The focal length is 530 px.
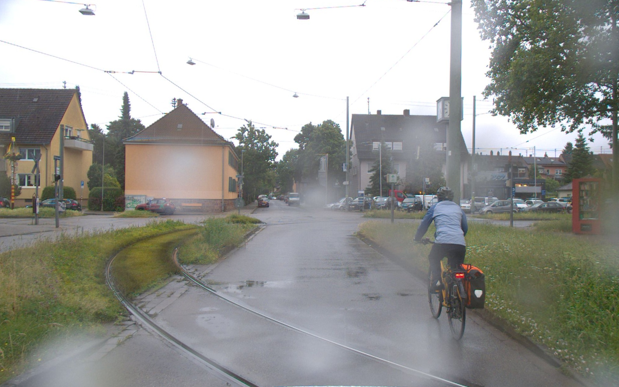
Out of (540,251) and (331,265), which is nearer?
(540,251)

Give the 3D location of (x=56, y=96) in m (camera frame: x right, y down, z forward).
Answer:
(-29.66, -10.88, 62.40)

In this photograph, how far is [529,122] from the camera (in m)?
26.6

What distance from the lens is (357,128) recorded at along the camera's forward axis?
7974 centimetres

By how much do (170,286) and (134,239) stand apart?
9241 millimetres

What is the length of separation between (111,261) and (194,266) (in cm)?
250

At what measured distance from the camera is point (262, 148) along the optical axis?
7975cm

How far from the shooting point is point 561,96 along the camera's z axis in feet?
80.8

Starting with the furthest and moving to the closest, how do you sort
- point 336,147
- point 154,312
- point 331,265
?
point 336,147, point 331,265, point 154,312

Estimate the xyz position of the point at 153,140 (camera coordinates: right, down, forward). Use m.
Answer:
(-15.87, -5.15, 54.04)

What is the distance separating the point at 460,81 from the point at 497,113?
1078 cm

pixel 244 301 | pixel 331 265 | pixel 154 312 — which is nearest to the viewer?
pixel 154 312

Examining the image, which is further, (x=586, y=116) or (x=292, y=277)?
(x=586, y=116)

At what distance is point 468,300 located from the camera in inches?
226

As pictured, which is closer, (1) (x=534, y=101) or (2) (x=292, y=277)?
(2) (x=292, y=277)

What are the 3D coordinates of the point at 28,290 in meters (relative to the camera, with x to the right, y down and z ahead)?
(-3.37, 1.11, 6.41)

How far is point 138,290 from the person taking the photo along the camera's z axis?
8.33 metres

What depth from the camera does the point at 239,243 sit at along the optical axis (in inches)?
623

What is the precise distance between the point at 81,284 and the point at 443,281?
571 centimetres

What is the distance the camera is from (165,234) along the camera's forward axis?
1997 cm

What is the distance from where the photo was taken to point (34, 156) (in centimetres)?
5743

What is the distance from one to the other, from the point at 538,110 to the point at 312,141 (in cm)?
5436

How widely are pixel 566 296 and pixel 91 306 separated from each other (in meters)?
5.72
